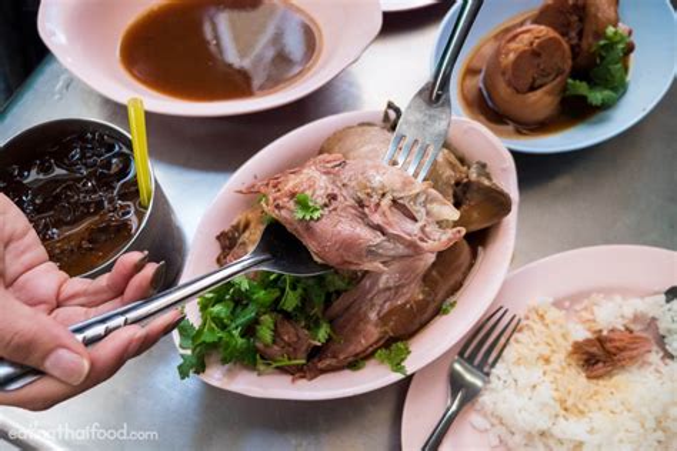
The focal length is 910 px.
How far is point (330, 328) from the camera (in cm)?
60.0
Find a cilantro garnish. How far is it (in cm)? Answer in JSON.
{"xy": [256, 317], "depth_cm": 59.0}
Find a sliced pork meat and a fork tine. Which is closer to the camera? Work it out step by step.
Sliced pork meat: pixel (360, 211), depth ≈ 54.3 cm
Fork tine: pixel (493, 346), depth ≈ 61.1 cm
Depths: 54.3 < 61.1
Closer: sliced pork meat
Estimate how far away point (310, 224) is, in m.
0.54
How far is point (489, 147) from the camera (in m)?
0.64
